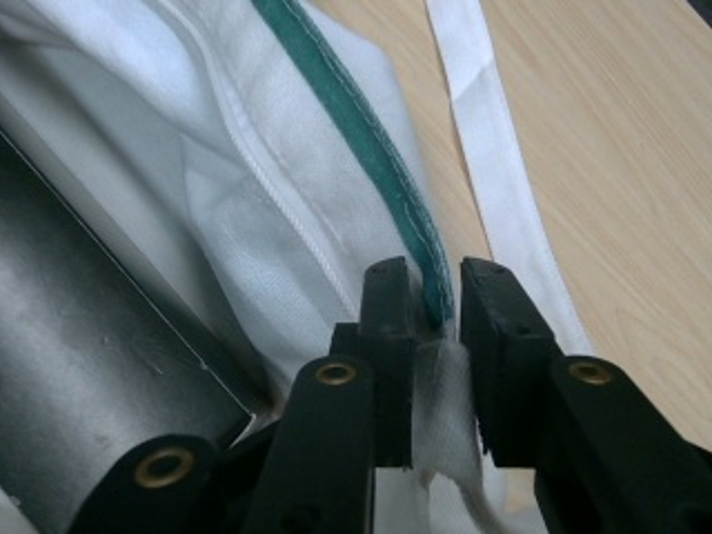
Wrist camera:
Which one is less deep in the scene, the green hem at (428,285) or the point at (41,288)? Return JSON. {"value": "green hem at (428,285)"}
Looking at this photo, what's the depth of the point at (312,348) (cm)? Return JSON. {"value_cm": 11.8}
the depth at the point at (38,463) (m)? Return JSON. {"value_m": 0.145}
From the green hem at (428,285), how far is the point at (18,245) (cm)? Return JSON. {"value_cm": 14.9}
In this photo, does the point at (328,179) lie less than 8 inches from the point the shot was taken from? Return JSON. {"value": true}
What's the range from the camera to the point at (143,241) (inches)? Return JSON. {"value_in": 7.2}
